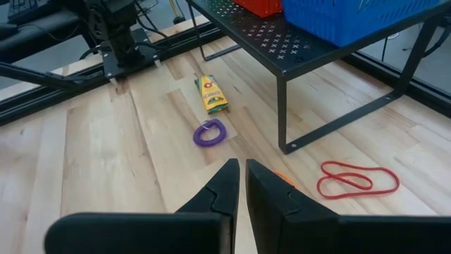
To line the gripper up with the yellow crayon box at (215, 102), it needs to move 25 millimeters left.
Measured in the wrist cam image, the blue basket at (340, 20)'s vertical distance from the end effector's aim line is 74 millimeters up.
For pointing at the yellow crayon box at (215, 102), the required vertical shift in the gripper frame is down.
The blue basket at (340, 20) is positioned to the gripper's right.
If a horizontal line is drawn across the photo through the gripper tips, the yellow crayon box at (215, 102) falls above it.
